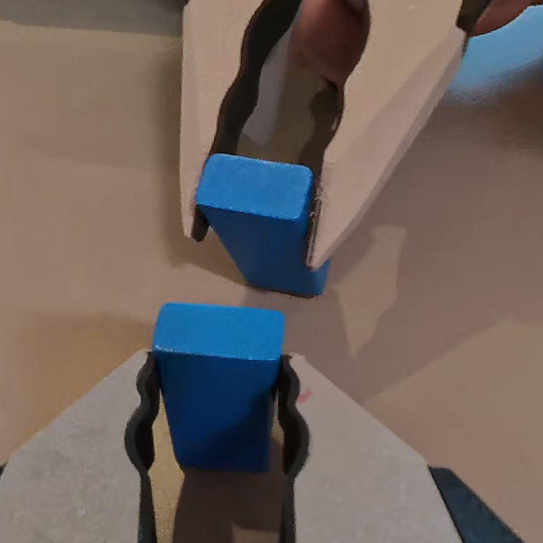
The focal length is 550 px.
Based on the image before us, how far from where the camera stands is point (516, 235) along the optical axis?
0.745ft

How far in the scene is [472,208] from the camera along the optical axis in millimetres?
237

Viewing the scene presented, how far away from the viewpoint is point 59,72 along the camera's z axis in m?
0.305

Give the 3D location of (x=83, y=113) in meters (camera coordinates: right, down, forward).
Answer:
(-0.092, -0.070, 0.283)

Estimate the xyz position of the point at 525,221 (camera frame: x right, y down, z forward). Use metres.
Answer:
(0.095, -0.014, 0.232)

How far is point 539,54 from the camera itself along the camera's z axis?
29.8 centimetres

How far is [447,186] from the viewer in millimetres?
245

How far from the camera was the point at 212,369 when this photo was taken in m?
0.124

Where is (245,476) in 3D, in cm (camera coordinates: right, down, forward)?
(-0.8, 6.5, 16.3)

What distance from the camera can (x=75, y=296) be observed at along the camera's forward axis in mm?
211

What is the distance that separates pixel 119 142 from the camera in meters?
0.269

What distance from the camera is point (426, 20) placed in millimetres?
158
